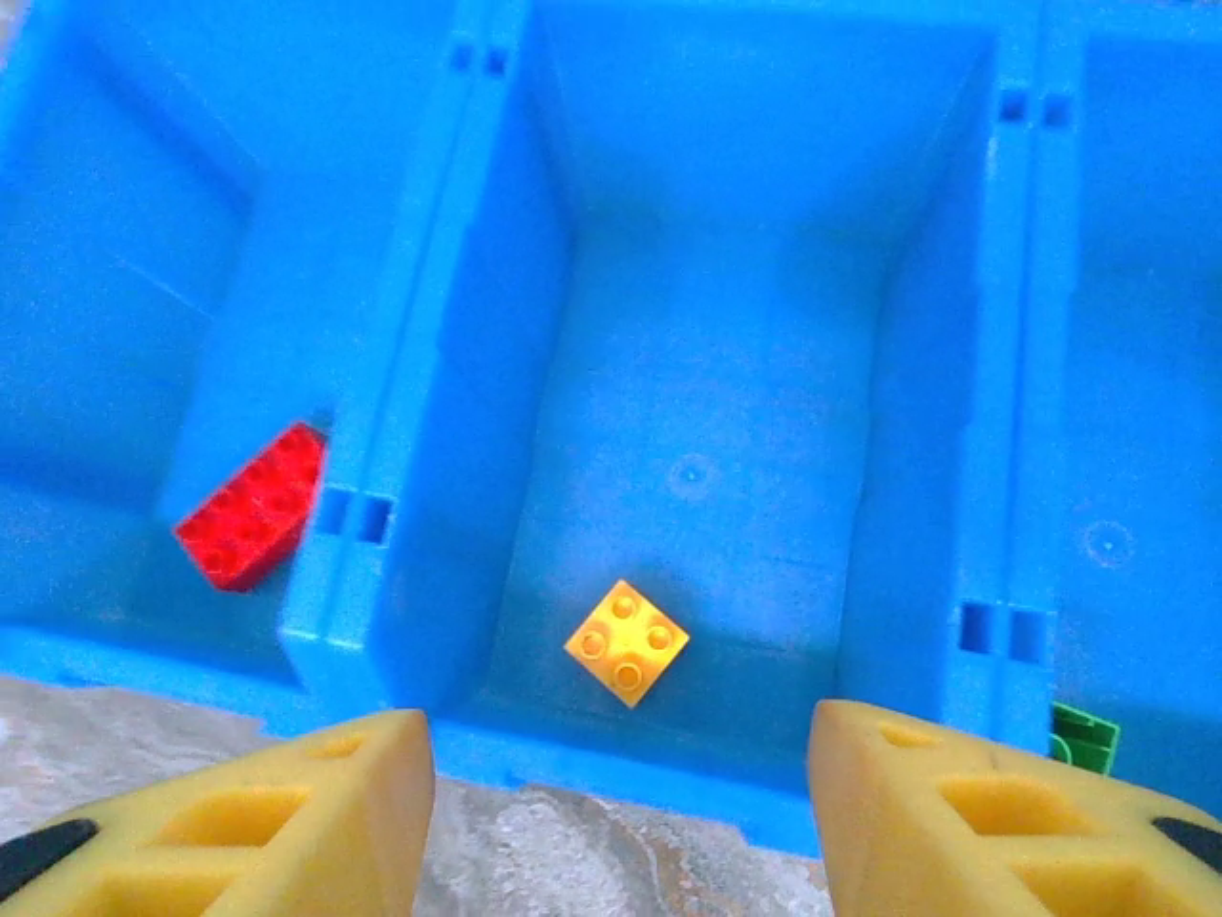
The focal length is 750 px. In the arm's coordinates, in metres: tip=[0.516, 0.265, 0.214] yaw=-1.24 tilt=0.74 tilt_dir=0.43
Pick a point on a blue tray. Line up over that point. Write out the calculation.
Blue tray: pixel (411, 478)
Where the gripper would land: (670, 706)
Error right in the image ≈ -0.058 m
Error up in the image ≈ 0.058 m
Image right, in the arm's axes = (cos(yaw), sin(yaw)) = (cos(-1.24), sin(-1.24)) = (0.325, -0.946)
Image up, in the arm's axes = (-sin(yaw), cos(yaw)) = (0.946, 0.325)
Move = error right * image right + error up * image up = -0.058 * (0.325, -0.946) + 0.058 * (0.946, 0.325) = (0.036, 0.074) m
Goal = tip + move = (0.516, 0.265) + (0.036, 0.074) = (0.552, 0.339) m
Distance to move = sqrt(0.036^2 + 0.074^2) = 0.082 m
Lined up before the move (within 0.02 m)? 0.082 >= 0.02, so no
